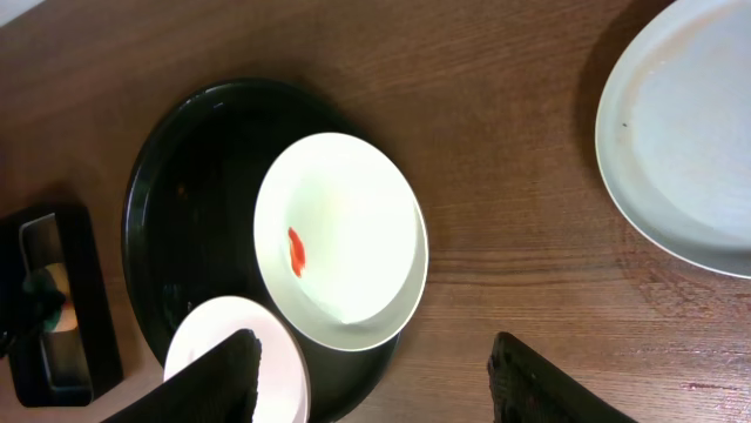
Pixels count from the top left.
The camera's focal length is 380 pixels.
(1) Q: lateral offset of the round white shallow plate @ [674, 113] from the end effector's fingertips. In cm, please. No need to be exact. Write numbers in words.
Solution: twenty centimetres to the right
(2) In this image, how far are the gripper's fingertips from the tray @ [215, 145], in cm? No need to be exact. Write numbers in words.
Solution: thirty-eight centimetres
(3) Forward distance along the tool axis, fingertips to the round white shallow plate @ [674, 113], in cm? No need to be exact. Write numbers in words.
Solution: nineteen centimetres
